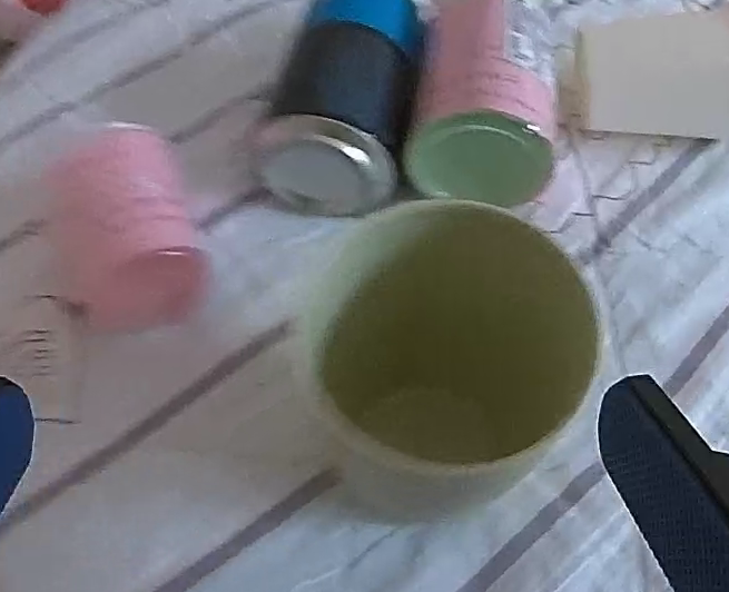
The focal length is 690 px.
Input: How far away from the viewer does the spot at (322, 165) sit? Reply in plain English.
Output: The spot at (322, 165) has a depth from the camera of 0.283 m.
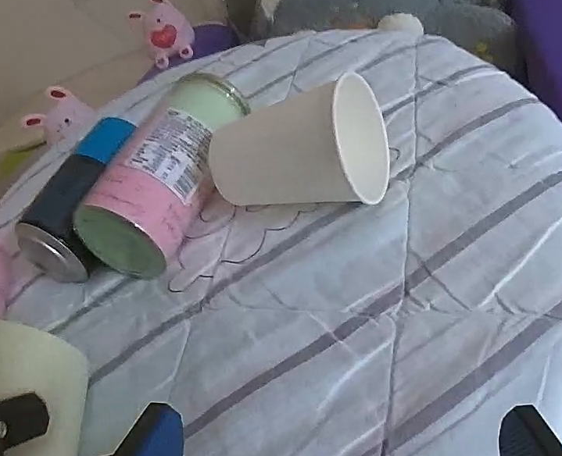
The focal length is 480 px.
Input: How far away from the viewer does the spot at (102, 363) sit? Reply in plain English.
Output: The spot at (102, 363) has a depth from the camera of 0.257 m.
